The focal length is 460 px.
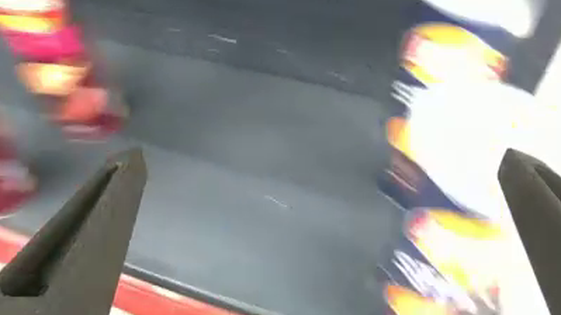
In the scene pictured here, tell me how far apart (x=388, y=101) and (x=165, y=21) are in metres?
0.286

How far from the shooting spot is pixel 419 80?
0.323 meters

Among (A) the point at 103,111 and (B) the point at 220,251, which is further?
(A) the point at 103,111

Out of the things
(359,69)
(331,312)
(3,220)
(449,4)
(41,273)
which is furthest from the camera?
(359,69)

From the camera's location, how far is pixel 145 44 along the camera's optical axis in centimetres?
60.7

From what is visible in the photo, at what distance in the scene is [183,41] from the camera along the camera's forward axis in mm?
585

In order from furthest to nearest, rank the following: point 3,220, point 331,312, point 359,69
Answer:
point 359,69 > point 3,220 > point 331,312

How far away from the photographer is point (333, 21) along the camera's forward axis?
0.496 metres

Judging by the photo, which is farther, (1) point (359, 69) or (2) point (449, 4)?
(1) point (359, 69)

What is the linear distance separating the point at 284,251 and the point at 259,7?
0.273 meters

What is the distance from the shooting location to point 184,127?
506 millimetres

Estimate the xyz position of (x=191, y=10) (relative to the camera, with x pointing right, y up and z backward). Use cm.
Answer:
(-10.3, 17.0, -55.0)

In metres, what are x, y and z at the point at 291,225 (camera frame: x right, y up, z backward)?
(0.010, -0.062, -0.413)

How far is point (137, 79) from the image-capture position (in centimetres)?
56.8

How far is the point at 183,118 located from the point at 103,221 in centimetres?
43.4

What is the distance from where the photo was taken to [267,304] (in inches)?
14.24

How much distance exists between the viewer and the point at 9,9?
382 mm

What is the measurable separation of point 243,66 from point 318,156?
0.574 ft

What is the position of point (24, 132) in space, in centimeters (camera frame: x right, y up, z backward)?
(-28.0, 2.6, -51.1)

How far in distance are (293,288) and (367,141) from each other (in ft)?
0.609

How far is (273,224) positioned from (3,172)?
0.251 m

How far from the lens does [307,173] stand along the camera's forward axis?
45.5 cm

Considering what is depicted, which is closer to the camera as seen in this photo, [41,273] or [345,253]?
[41,273]
